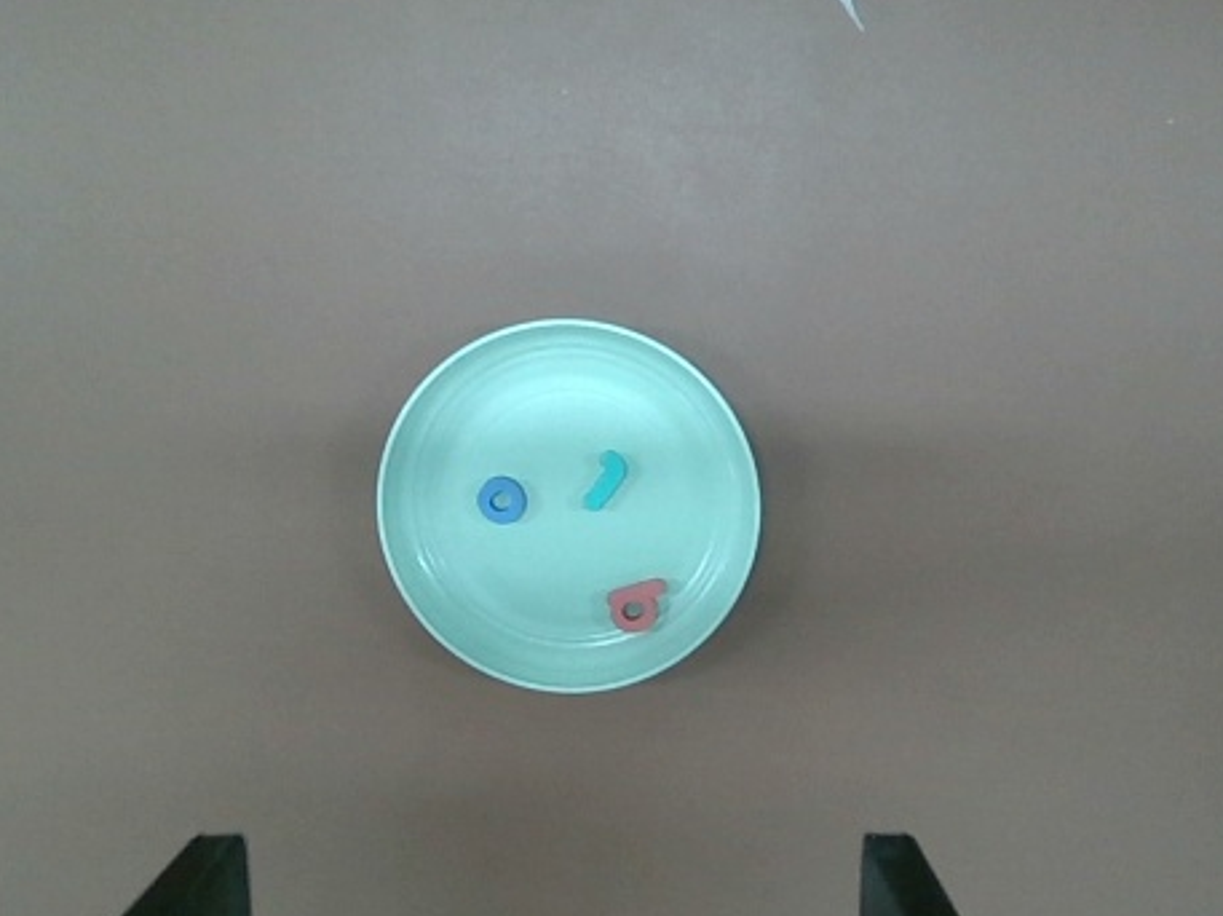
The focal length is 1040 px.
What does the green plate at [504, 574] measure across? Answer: about 197 mm
